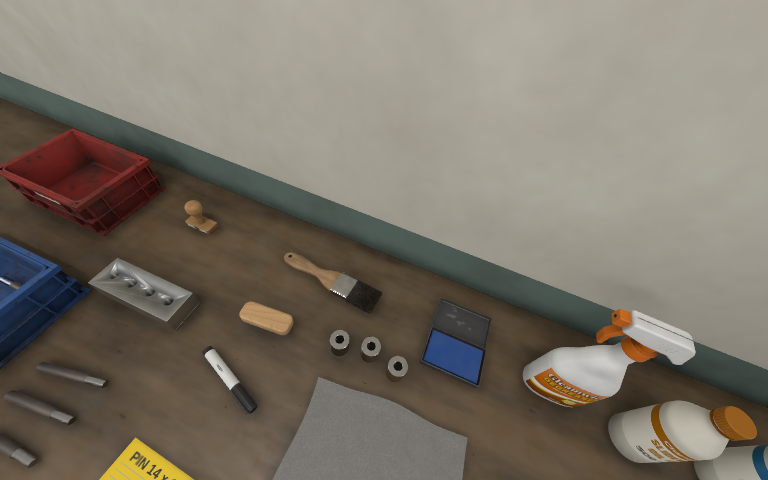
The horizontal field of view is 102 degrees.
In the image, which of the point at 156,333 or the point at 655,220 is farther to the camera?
the point at 156,333

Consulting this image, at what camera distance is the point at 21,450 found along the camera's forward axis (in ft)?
1.410

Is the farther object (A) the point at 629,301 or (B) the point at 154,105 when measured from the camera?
(B) the point at 154,105

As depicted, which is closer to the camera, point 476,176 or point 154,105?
point 476,176

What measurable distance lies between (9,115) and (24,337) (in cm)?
73.6

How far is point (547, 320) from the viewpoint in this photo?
0.657 meters

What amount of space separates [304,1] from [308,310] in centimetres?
49.2

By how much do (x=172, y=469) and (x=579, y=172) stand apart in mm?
698

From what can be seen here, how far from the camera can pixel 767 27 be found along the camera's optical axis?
0.867 ft

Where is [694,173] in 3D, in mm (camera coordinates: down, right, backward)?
(-78, 363, -364)

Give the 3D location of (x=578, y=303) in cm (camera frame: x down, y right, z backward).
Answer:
(12.1, 37.1, -59.4)

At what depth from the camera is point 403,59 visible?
15.58 inches

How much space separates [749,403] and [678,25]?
740 millimetres

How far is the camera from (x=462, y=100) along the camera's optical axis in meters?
0.405

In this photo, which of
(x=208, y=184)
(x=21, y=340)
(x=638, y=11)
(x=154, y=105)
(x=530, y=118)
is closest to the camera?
(x=638, y=11)

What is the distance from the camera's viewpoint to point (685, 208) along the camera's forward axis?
1.298ft

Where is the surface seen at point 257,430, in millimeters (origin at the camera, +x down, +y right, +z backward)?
(296, -196, -483)

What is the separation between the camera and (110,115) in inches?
29.21

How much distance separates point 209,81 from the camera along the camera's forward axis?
0.547 metres

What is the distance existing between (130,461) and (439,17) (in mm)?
710

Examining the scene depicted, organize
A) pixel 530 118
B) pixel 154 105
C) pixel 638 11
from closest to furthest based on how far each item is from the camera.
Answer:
pixel 638 11
pixel 530 118
pixel 154 105

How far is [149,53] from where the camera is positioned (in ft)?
1.815

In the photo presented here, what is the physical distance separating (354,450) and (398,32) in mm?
586
